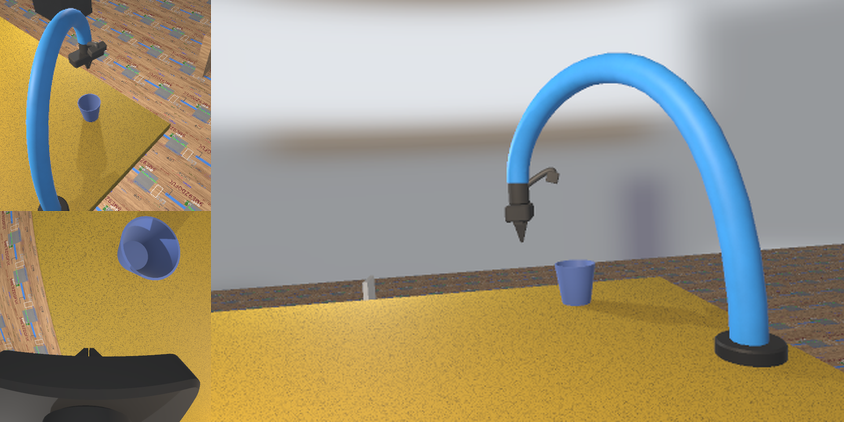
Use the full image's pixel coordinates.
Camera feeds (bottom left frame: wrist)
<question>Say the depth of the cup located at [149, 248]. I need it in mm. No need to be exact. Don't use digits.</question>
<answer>two hundred ten millimetres</answer>
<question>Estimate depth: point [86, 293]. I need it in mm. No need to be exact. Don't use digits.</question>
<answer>two hundred thirty-two millimetres</answer>
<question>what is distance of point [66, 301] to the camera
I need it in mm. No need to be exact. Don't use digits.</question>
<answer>two hundred thirty-one millimetres</answer>
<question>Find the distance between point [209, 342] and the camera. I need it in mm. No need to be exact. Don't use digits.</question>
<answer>two hundred ninety-eight millimetres</answer>
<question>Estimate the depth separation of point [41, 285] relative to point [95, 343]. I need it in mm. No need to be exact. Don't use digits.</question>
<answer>seven hundred ten millimetres</answer>
